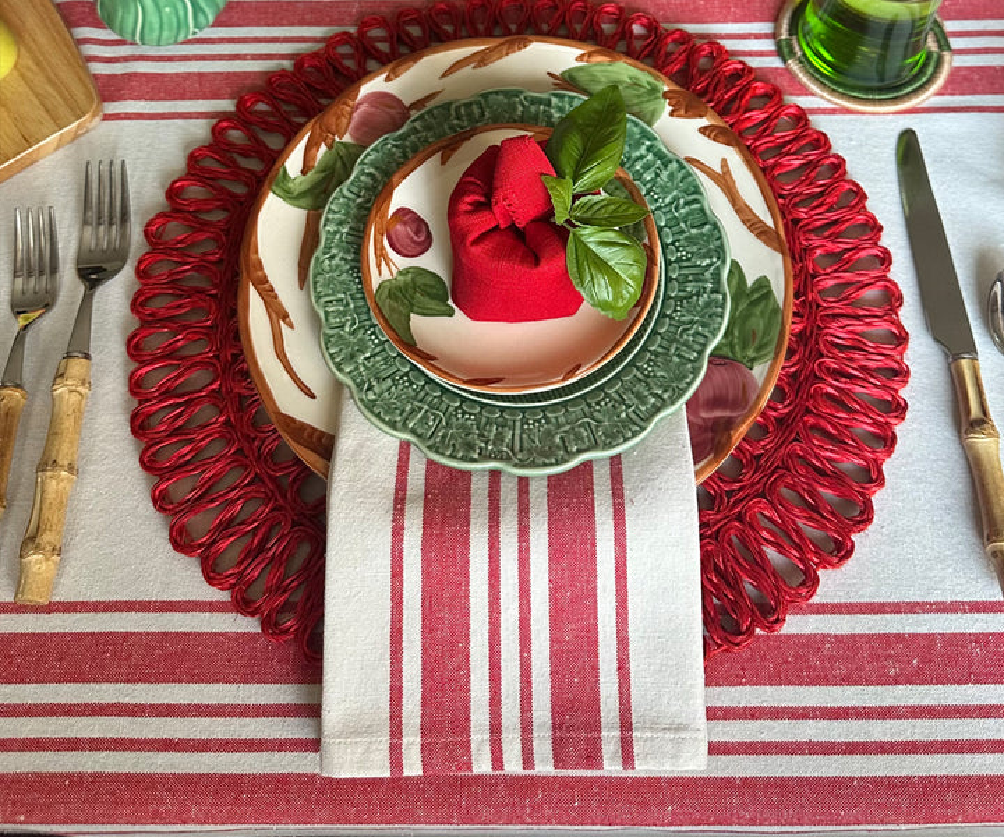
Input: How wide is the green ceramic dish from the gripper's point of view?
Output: 19.2 cm
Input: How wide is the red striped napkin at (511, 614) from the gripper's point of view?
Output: 17.0 cm
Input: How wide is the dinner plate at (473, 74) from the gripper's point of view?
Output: 26.8 cm
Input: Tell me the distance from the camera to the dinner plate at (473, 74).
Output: 66.4 cm
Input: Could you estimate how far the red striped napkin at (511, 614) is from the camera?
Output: 57.6 cm
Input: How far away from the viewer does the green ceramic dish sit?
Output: 59.1 cm
